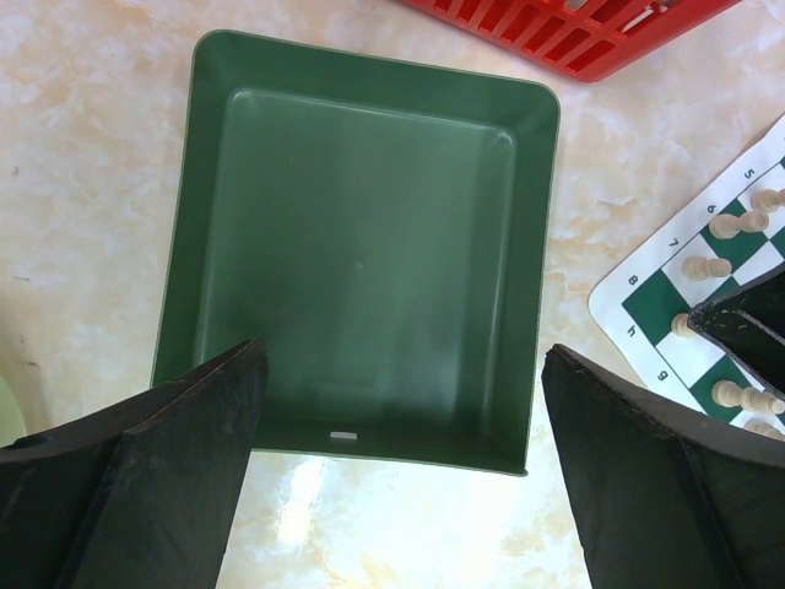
Query: gripper axis vs the plain green tray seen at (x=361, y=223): inside 2 inches? Return a boolean.
Result: false
Query: How far does the arm still need to advance before the fingertips are even with the smooth cream-white pawn seen at (x=767, y=201), in inches? Reply in plain English.
Result: Around 6.6 inches to go.
Query: What is the distance that the fingertips are from the board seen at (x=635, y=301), in inches? Reply in plain English.
Result: The fingertips are 8.7 inches from the board.
Query: Horizontal alignment with the smooth cream-white pawn seen at (x=767, y=201) requires moving which way, left or right? Reply in plain English.
Result: Right.
Query: Looking at this photo, what's the depth of the plain green tray, in inches? Reply in plain English.
Result: Close to 11.4 inches.
